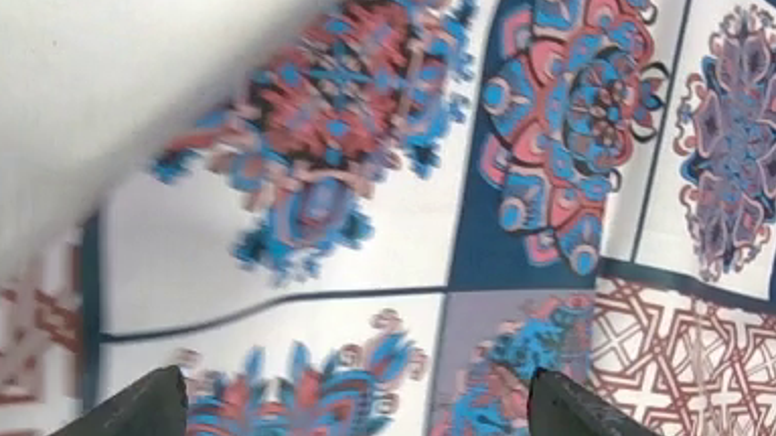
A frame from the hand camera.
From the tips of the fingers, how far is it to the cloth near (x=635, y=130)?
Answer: 180 mm.
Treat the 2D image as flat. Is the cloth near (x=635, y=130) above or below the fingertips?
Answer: Above.
